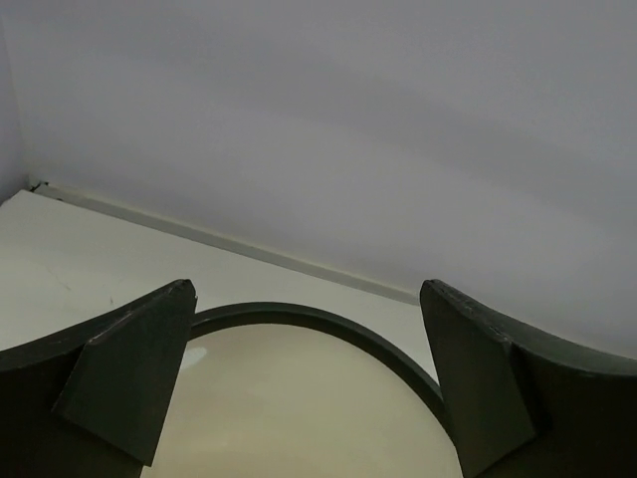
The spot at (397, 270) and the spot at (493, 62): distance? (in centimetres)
33.0 centimetres
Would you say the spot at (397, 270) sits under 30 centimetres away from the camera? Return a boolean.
False
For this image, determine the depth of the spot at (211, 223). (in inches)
23.6 inches
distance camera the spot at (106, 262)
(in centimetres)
49.3 centimetres
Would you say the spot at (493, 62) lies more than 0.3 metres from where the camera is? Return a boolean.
True
